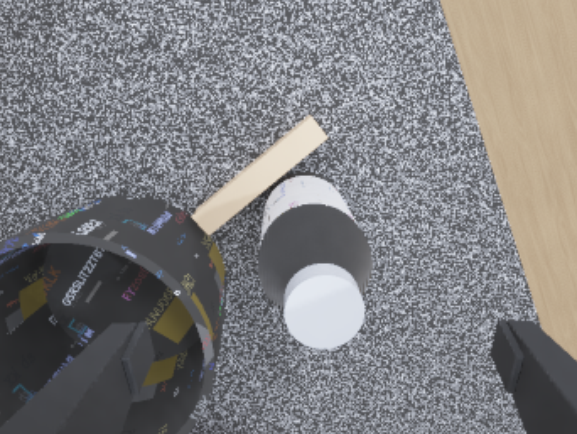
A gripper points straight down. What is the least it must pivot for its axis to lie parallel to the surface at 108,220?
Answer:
approximately 2 deg
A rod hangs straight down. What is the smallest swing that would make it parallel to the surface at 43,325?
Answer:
approximately 4 deg
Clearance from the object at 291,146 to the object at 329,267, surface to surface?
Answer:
approximately 0.4 cm
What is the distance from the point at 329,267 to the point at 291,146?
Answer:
approximately 13.3 cm
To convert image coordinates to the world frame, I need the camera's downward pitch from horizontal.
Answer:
approximately 76 deg
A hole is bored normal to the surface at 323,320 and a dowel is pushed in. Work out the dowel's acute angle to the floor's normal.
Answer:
approximately 0 deg
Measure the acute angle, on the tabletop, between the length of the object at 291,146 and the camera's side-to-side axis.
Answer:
approximately 40 deg
